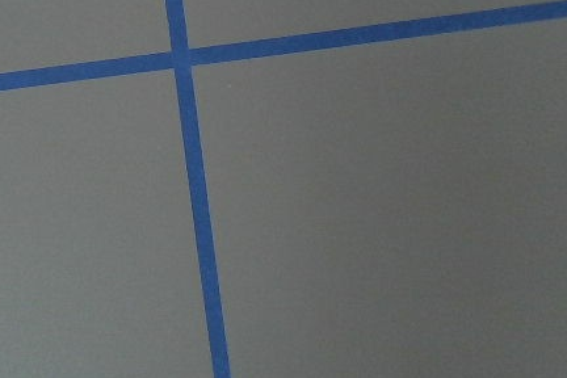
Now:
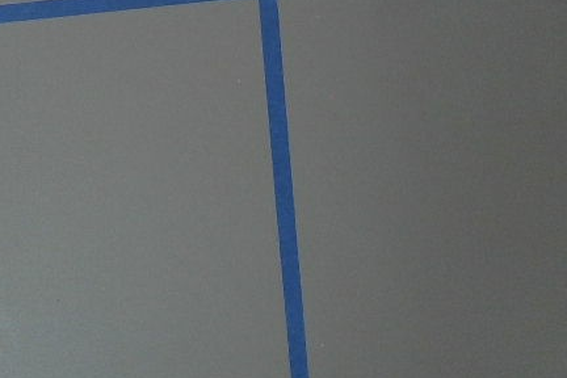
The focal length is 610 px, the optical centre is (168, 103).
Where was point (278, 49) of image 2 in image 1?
[194, 116]
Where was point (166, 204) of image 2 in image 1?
[96, 264]
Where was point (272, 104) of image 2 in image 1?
[191, 166]
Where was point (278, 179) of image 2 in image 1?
[200, 236]
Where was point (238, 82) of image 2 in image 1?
[159, 147]
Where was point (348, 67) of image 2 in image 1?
[258, 130]
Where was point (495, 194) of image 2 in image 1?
[396, 241]
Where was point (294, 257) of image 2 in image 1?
[218, 309]
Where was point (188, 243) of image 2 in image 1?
[118, 300]
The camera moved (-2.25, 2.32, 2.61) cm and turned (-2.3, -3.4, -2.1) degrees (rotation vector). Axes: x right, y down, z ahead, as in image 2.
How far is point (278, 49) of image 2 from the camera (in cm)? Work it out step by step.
In image 1: (194, 116)
Lens distortion: small
Corrected for the turn = (194, 116) rotated by (2.3, 3.4, 2.1) degrees = (230, 93)
Disparity in x = 230 - 278 = -48 px
Pixels from centre = 230 - 168 = 62 px
Depth = (focal length · move right - pixels from centre · move ahead) / disparity = (610 · (-2.25) - 62 · 2.61) / (-48) = (-1372.5 - 161.82) / (-48) = -1534.32 / (-48) = 32.0 cm
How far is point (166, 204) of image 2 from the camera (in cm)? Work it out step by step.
In image 1: (96, 264)
Lens distortion: small
Corrected for the turn = (96, 264) rotated by (2.3, 3.4, 2.1) degrees = (128, 235)
Disparity in x = 128 - 166 = -38 px
Pixels from centre = 128 - 168 = -40 px
Depth = (focal length · move right - pixels from centre · move ahead) / disparity = (610 · (-2.25) - (-40) · 2.61) / (-38) = (-1372.5 - (-104.4)) / (-38) = -1268.1 / (-38) = 33.4 cm
